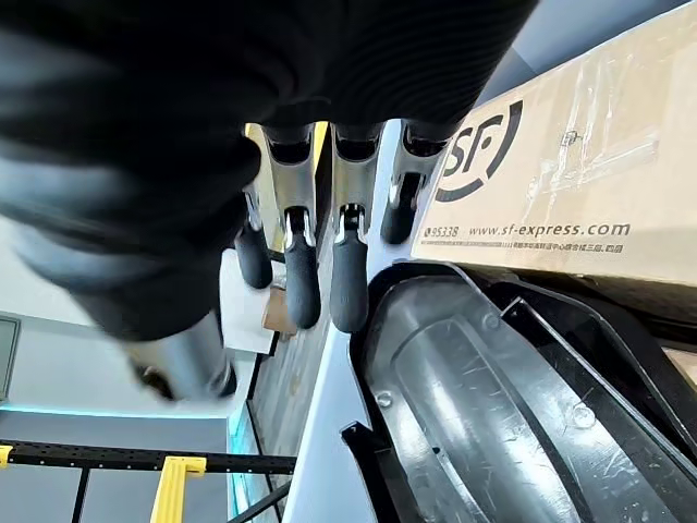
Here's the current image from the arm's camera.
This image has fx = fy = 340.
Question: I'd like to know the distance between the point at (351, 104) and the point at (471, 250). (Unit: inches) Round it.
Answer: 8 inches or so.

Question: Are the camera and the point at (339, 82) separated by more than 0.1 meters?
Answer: no

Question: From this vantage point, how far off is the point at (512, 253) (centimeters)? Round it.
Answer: Maybe 23 centimeters.

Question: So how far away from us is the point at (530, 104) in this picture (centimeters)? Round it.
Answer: 24 centimeters from the camera.

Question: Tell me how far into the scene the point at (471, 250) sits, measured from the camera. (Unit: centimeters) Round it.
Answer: 26 centimeters, roughly.

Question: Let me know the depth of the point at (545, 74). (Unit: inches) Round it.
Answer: It's roughly 9 inches from the lens.

